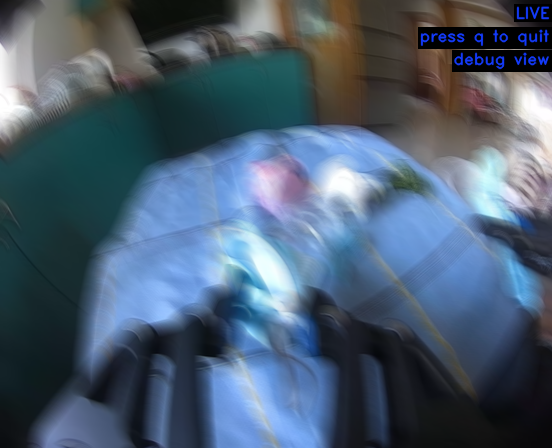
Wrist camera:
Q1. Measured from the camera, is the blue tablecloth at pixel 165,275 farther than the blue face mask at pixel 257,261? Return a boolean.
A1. true

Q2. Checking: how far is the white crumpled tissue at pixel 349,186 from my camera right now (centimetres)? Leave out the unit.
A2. 22.9

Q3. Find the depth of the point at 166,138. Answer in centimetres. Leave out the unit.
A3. 149.8

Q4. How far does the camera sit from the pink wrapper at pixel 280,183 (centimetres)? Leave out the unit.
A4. 23.0

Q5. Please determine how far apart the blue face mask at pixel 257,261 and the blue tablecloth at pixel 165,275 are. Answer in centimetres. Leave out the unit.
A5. 16.2

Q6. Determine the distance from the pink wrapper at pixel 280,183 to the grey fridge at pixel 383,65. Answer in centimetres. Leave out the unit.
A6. 197.1

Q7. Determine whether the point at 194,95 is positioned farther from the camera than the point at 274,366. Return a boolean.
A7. true

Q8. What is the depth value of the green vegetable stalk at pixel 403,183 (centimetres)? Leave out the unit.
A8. 26.7

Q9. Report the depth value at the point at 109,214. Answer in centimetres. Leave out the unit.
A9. 67.6

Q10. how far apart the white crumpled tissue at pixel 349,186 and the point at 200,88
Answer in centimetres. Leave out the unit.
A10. 158.6

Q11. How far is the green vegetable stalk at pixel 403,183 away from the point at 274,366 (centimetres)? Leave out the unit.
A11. 29.2

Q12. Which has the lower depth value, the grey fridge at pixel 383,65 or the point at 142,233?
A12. point at 142,233

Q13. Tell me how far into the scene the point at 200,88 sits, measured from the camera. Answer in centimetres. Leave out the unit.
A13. 132.9

